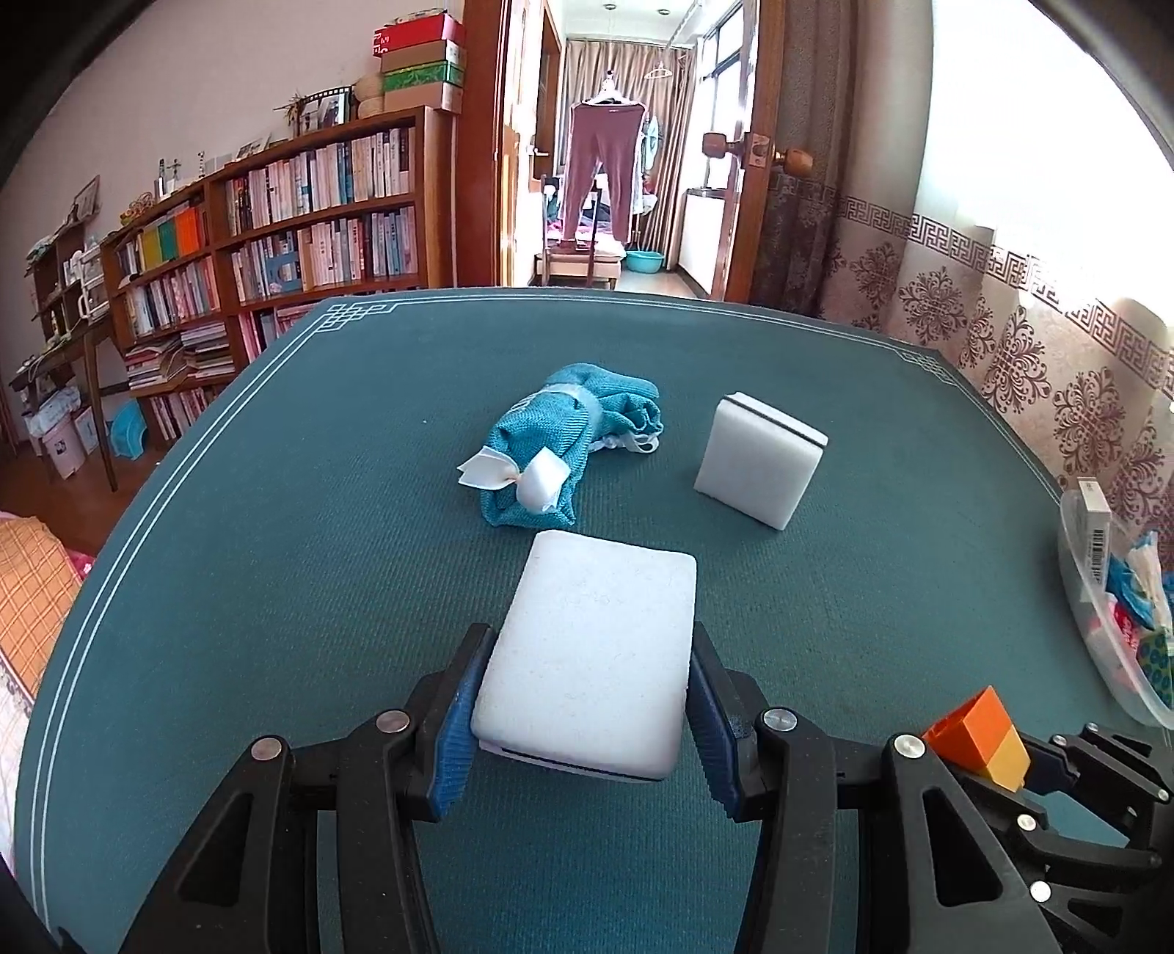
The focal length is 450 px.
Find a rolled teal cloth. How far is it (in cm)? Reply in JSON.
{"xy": [565, 440], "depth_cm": 18.1}
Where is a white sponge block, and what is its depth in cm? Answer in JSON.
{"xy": [587, 660], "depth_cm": 9.8}
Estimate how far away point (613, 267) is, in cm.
299.0
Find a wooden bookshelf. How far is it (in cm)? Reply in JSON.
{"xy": [293, 220], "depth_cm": 92.3}
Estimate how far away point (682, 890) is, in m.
0.10
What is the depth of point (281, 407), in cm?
25.6
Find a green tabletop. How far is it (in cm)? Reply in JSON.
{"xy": [293, 587], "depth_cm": 16.2}
